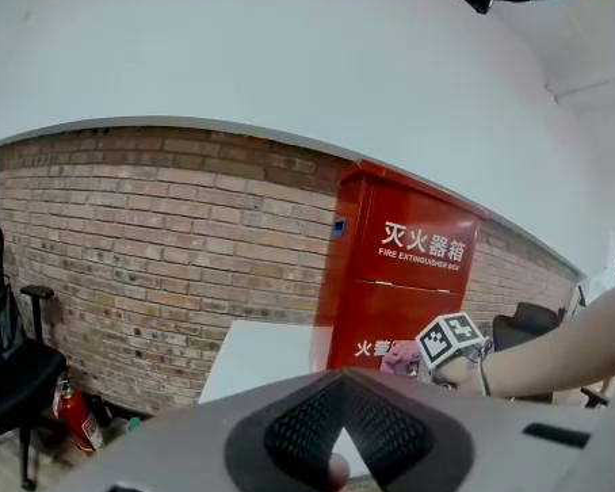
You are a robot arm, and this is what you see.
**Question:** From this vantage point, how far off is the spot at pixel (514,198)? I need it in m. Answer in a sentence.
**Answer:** Relative to the camera, the spot at pixel (514,198) sits at a depth of 0.774 m.

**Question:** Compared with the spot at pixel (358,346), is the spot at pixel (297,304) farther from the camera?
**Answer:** Yes.

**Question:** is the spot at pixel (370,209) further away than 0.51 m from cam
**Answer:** No.

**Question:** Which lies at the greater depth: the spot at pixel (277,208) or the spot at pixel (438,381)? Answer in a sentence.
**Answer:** Between the spot at pixel (277,208) and the spot at pixel (438,381), the more distant from the lens is the spot at pixel (277,208).

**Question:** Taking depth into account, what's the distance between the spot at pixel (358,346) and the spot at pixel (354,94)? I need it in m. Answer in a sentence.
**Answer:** The straight-line distance between the spot at pixel (358,346) and the spot at pixel (354,94) is 0.795 m.

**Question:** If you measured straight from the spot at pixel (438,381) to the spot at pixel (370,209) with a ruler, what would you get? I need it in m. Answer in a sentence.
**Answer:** The actual distance between the spot at pixel (438,381) and the spot at pixel (370,209) is close to 0.333 m.

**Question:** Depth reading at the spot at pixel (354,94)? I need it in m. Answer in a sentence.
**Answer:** The camera depth at the spot at pixel (354,94) is 0.637 m.

